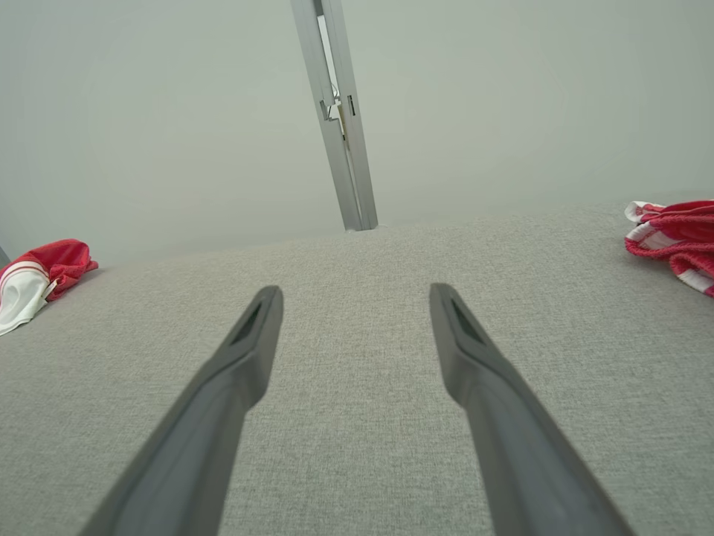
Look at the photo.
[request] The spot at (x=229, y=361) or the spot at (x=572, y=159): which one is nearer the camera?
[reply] spot at (x=229, y=361)
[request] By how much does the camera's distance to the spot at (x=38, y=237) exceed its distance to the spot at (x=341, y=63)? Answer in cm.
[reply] 27.6
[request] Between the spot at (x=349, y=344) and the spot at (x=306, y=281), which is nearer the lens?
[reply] spot at (x=349, y=344)
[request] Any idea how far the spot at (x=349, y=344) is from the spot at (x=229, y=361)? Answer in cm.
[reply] 20.7
